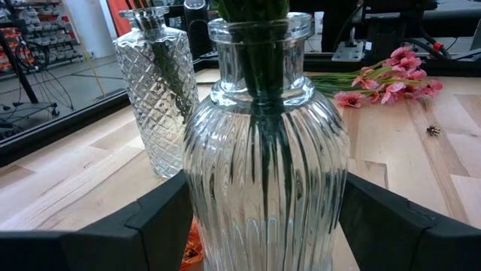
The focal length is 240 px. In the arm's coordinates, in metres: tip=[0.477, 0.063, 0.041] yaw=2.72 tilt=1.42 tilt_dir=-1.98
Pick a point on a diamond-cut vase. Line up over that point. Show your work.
Diamond-cut vase: pixel (154, 98)
Going straight down, the gripper lands at: (267, 266)
Gap right in the picture ≈ -0.076 m
Gap up in the picture ≈ 0.087 m
Picture right, in the arm's axes = (cos(yaw), sin(yaw)) = (cos(2.72), sin(2.72)) = (-0.912, 0.409)
Picture up, in the arm's axes = (-sin(yaw), cos(yaw)) = (-0.409, -0.912)
Move = gap right · picture right + gap up · picture up = -0.076 · (-0.912, 0.409) + 0.087 · (-0.409, -0.912) = (0.034, -0.110) m
Target = tip + move = (0.477, 0.063) + (0.034, -0.110) = (0.511, -0.047) m
Length of the move = √(0.034² + (-0.110)²) = 0.115 m
Already lined up (within 0.02 m)? 0.115 ≥ 0.02, so no
